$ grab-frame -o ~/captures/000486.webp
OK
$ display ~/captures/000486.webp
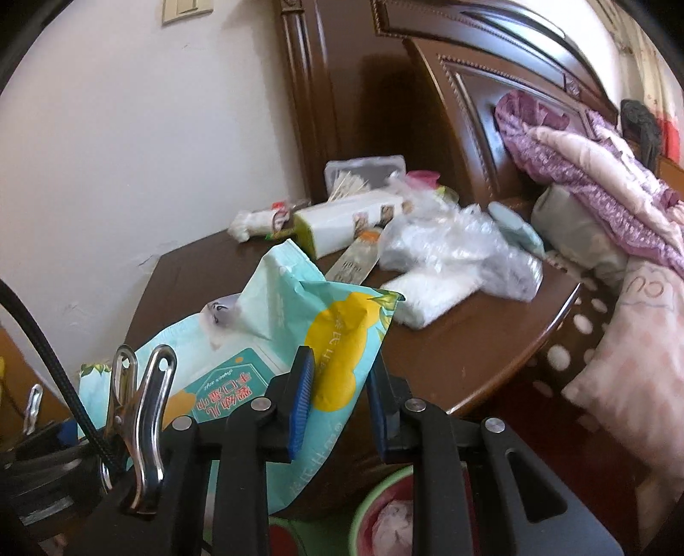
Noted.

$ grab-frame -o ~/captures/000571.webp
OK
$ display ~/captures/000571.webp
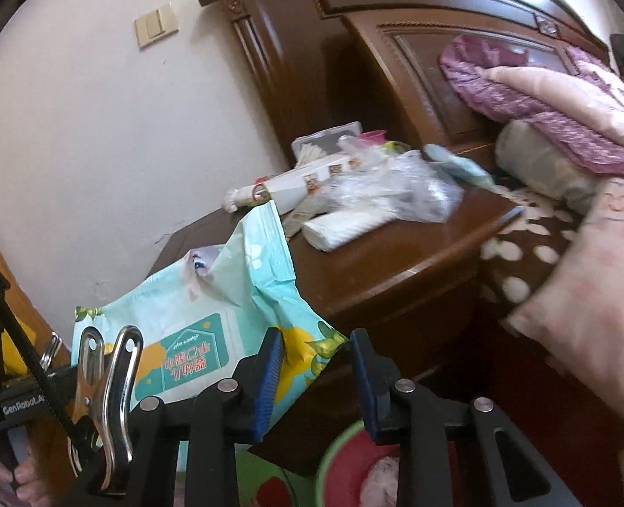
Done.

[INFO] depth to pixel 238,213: 0.434 meters.
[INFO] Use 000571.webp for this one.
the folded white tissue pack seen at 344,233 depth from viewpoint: 0.222 meters.
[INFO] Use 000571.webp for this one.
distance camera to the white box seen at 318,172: 0.334 meters.
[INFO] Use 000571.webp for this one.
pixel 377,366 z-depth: 0.089 meters.
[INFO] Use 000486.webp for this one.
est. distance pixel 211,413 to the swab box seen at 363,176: 0.328 meters.
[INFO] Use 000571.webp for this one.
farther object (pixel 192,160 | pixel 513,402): Pixel 192,160.
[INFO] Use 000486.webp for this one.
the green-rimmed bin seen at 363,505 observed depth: 0.257 meters.
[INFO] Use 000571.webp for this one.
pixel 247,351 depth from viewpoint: 0.131 meters.
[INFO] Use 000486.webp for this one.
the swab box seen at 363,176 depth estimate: 0.338 meters.
